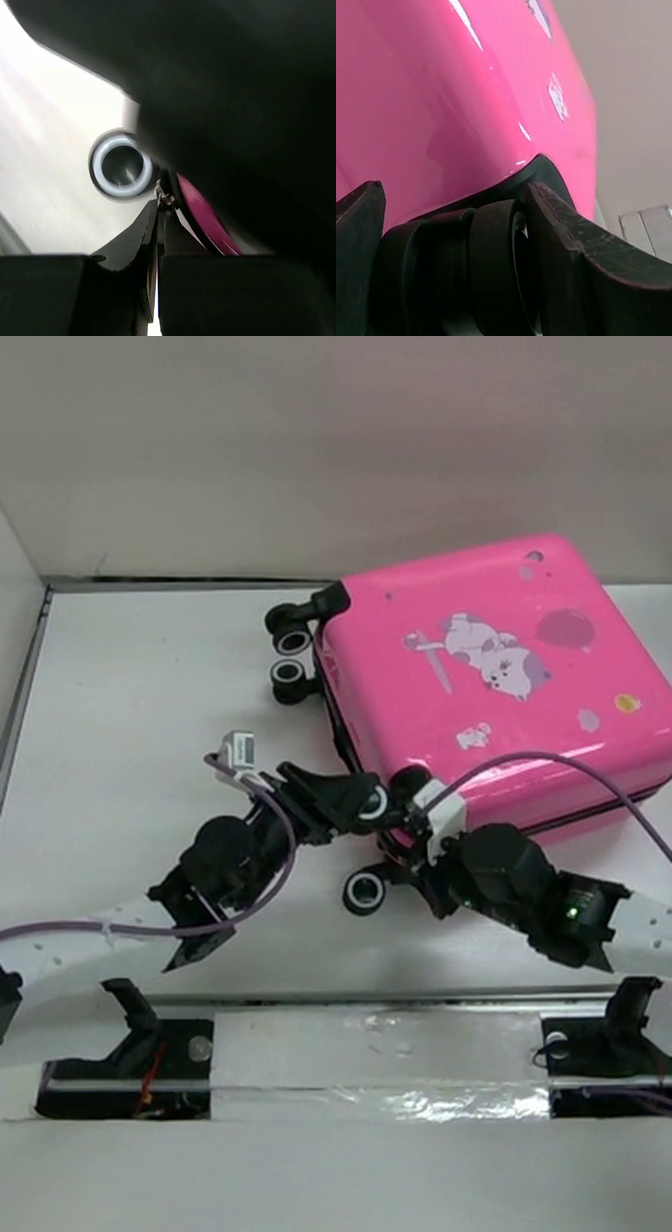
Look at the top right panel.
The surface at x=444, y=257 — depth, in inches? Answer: About 4.9 in from the camera.
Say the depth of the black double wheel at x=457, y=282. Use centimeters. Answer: Approximately 12.0 cm.
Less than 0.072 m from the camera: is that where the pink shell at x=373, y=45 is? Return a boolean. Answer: False
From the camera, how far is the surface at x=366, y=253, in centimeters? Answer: 12.1 cm or so.
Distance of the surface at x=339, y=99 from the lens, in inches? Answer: That's 6.7 in.
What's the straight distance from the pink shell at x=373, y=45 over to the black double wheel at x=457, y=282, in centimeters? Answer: The distance is about 10.2 cm.
